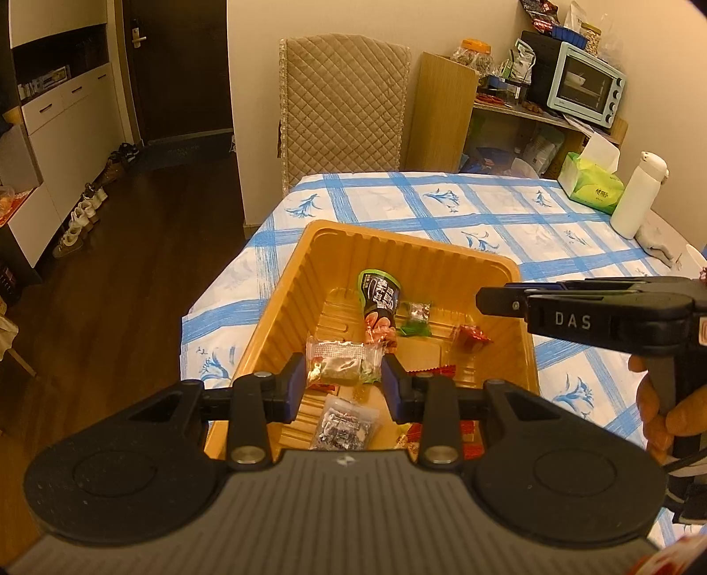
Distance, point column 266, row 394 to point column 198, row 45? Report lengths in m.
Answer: That's roughly 2.847 meters.
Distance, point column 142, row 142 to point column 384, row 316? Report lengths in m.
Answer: That's roughly 3.043 meters.
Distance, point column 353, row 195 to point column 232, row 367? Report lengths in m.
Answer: That's roughly 0.307 meters.
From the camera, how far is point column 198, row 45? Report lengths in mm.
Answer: It's roughly 1913 millimeters from the lens.
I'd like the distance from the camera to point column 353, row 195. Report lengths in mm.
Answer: I'd say 474 millimeters.
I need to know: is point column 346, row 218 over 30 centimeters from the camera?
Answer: yes
